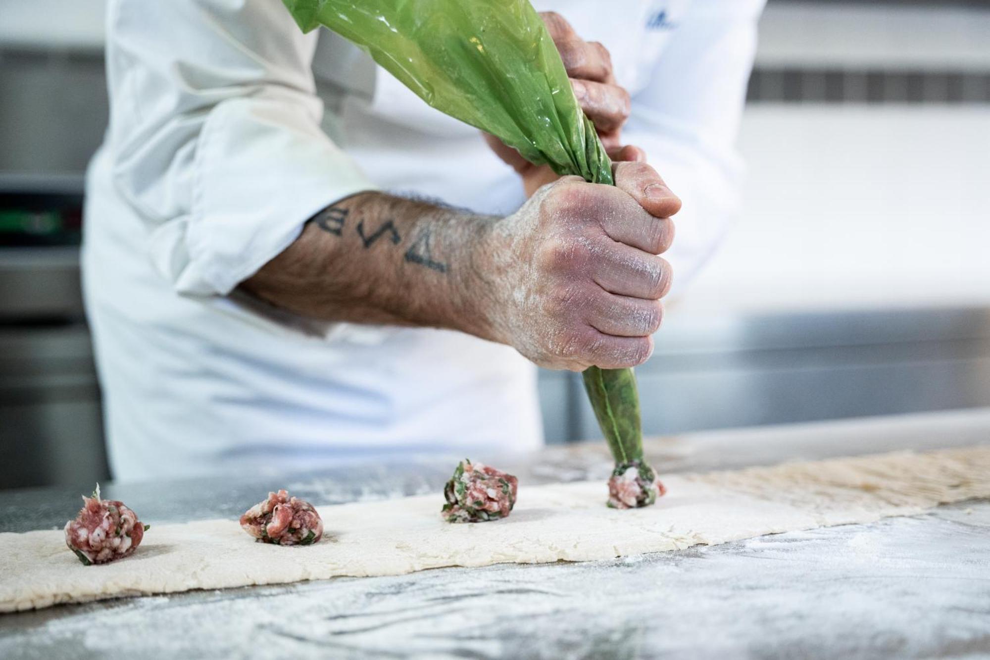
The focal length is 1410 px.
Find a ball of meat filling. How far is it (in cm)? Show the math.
Location: (283, 520)
Opposite edges: (240, 516), (321, 525)
Size in pixels = √((321 − 240)² + (525 − 516)²) = 81 px
Real size ≈ 4.2 cm
Distance from the camera = focal length × real size / size in pixels = 1410 × 4.2 / 81 = 73.1 cm
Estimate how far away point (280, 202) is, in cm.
88.2
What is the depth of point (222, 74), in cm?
90.4
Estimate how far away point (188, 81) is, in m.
0.911
